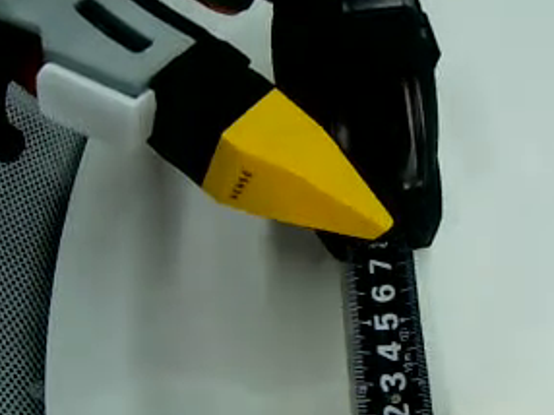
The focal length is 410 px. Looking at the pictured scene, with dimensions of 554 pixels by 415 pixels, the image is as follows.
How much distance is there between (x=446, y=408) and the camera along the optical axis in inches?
4.44

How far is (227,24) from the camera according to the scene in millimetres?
267

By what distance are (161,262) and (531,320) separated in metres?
0.154

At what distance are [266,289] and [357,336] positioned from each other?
48mm

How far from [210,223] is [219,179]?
83mm

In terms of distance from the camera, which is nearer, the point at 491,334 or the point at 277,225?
the point at 491,334

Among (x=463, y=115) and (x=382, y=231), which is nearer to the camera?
(x=382, y=231)

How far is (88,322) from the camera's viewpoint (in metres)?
0.181

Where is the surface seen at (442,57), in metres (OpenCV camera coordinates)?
(0.080, -0.080, 0.189)

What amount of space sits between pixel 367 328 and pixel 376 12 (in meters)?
0.091

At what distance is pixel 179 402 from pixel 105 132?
105 millimetres

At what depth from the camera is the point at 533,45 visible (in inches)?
6.96

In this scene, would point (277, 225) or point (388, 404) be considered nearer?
point (388, 404)

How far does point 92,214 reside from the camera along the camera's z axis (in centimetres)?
21.6

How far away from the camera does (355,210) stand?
99 millimetres

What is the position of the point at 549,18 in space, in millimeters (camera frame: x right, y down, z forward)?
(149, -119, 185)

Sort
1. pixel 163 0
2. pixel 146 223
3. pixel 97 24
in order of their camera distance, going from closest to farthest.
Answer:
pixel 97 24 → pixel 146 223 → pixel 163 0

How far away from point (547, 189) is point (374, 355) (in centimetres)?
9.7

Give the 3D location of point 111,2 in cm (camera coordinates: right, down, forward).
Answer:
(-4.8, -5.3, 9.4)

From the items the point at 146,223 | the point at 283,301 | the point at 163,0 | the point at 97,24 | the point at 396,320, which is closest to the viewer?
the point at 97,24

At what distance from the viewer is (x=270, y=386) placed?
13.7 centimetres

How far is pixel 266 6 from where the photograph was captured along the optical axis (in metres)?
0.265

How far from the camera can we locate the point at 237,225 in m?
0.176
